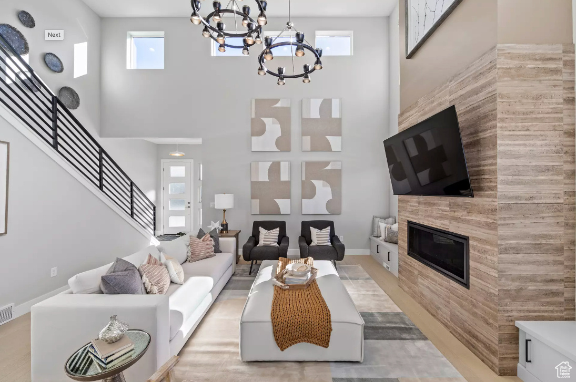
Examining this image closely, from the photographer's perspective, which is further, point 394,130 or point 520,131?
point 394,130

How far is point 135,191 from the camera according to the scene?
6.15 m

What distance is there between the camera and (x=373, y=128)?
5.16 metres

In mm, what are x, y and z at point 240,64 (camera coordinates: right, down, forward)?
(-915, -2449, 5098)

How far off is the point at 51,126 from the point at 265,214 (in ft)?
11.5

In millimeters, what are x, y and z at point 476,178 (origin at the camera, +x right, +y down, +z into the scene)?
(1494, -96, 2088)

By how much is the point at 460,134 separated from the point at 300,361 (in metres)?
2.13

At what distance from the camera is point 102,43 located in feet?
16.7

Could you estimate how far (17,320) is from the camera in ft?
8.77

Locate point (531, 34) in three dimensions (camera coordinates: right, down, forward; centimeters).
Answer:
(174, -112, 189)

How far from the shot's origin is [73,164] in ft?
11.7

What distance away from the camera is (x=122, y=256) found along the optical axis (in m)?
4.46

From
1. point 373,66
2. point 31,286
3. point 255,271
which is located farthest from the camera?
point 373,66

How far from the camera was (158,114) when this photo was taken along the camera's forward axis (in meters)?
5.09

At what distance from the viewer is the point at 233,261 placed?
411 centimetres

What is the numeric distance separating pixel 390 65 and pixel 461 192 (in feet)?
12.7

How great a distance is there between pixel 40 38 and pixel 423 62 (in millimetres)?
5404

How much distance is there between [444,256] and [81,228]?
449cm

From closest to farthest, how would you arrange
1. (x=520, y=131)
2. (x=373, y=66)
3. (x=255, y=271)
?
(x=520, y=131)
(x=255, y=271)
(x=373, y=66)

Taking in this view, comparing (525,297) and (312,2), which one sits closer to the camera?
(525,297)

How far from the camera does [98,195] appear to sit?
3.96 meters

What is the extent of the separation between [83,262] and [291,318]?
3284 mm

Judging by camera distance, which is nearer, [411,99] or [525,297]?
[525,297]
